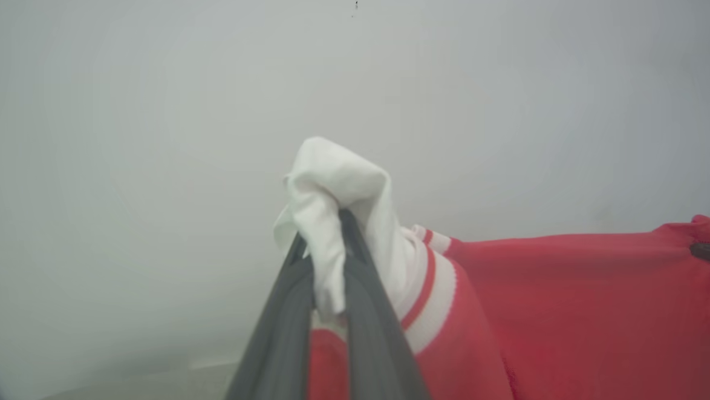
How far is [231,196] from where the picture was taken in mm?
517

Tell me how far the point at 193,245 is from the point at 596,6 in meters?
0.81

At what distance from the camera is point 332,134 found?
50.4 centimetres

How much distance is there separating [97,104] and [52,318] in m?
0.44

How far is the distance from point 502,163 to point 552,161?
10.9cm

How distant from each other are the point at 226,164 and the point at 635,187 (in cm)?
82.7

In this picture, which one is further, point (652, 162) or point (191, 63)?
point (652, 162)

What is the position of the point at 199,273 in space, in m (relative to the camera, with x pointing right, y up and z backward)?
(-0.303, -0.143, -0.563)

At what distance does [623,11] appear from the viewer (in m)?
0.48

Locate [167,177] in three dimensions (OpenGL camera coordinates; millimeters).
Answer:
(-320, 39, -488)

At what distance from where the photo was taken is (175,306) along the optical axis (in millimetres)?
581

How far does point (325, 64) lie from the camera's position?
0.47 meters

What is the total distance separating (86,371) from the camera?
413 millimetres

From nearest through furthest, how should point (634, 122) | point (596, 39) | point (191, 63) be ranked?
point (191, 63)
point (596, 39)
point (634, 122)

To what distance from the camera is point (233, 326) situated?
0.61m

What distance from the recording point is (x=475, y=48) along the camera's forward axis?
19.56 inches

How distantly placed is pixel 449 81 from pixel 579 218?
0.44 m

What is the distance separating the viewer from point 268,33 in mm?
437

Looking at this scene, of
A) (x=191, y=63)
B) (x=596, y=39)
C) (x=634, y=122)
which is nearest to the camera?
(x=191, y=63)

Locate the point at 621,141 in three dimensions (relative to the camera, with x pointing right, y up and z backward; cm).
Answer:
(54.1, 11.9, -60.6)

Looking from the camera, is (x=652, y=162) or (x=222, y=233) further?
(x=652, y=162)

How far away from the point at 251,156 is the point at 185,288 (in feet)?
1.00

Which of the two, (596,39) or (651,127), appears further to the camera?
(651,127)
